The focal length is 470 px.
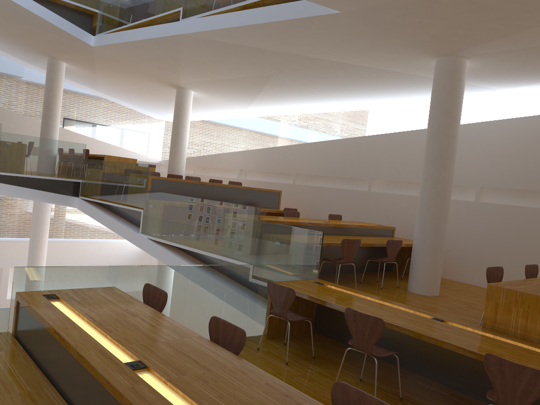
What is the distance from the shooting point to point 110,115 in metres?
15.0

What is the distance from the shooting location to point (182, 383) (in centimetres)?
225

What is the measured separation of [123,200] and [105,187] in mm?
761

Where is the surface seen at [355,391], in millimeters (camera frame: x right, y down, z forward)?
(399, 885, 2190)

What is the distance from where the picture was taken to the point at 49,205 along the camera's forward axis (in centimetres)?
1203

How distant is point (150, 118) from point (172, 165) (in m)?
4.87

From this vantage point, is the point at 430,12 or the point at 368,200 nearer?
the point at 430,12

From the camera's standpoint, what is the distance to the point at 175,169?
38.4 feet

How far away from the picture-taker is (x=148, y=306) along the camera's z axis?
348 cm

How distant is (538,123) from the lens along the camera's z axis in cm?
719

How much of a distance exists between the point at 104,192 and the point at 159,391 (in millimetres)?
7613

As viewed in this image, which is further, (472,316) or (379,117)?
(379,117)

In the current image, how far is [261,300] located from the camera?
498 centimetres

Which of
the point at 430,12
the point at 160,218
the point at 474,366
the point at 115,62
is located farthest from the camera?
the point at 115,62

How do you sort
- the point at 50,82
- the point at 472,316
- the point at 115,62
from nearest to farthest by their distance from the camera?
the point at 472,316, the point at 115,62, the point at 50,82

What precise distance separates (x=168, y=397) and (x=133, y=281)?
6.97 feet

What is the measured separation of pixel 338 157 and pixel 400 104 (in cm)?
172

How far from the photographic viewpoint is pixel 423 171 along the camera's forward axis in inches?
256

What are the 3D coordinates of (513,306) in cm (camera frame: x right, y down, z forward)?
(201, 86, 386)

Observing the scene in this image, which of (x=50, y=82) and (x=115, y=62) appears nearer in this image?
(x=115, y=62)

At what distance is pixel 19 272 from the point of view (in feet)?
11.7

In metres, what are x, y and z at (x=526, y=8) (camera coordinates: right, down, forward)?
(2.48, -1.87, 4.52)

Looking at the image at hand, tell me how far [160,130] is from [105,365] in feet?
47.6
